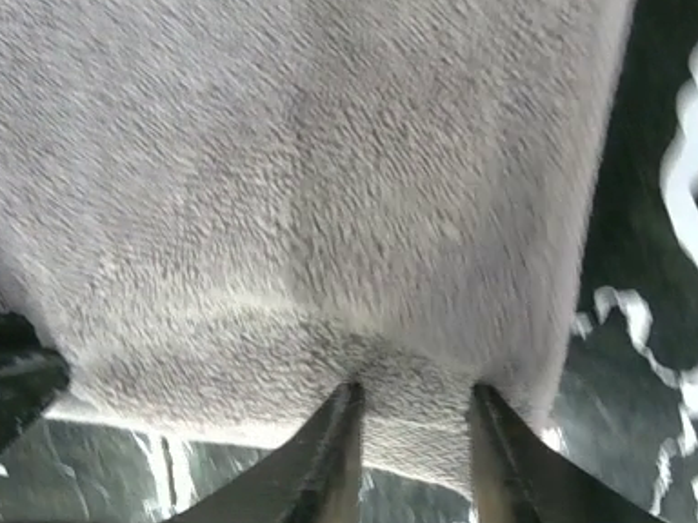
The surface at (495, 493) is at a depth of 89mm.
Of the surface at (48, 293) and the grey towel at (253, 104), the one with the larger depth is the surface at (48, 293).
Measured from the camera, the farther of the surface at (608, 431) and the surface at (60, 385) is the surface at (60, 385).
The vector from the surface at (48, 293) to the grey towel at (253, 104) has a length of 69mm.
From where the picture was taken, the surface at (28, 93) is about 149mm away.
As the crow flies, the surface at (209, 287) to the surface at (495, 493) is 82mm.
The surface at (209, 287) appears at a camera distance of 151mm.
